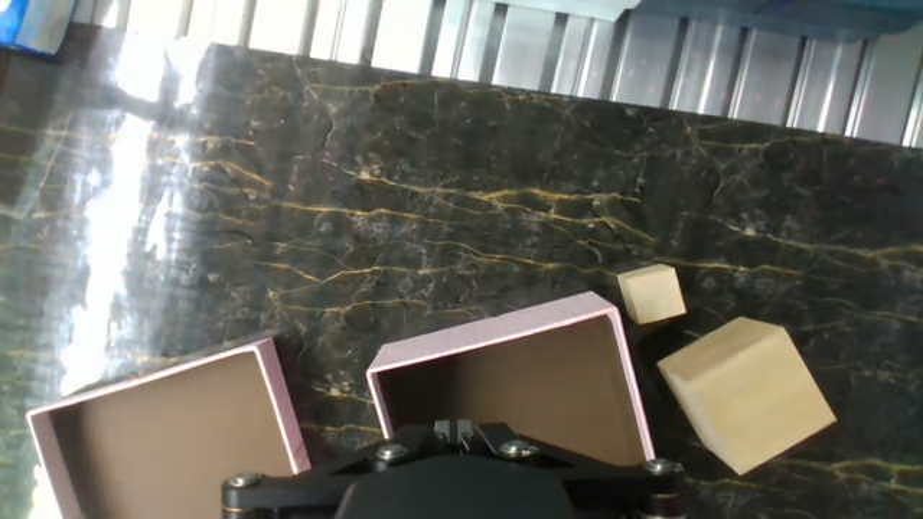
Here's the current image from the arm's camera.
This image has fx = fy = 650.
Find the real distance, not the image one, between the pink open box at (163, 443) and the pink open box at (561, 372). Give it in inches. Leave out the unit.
10.7
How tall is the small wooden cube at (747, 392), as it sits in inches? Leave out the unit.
3.6
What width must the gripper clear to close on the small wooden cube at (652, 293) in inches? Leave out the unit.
1.3
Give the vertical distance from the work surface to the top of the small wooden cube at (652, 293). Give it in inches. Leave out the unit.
1.2
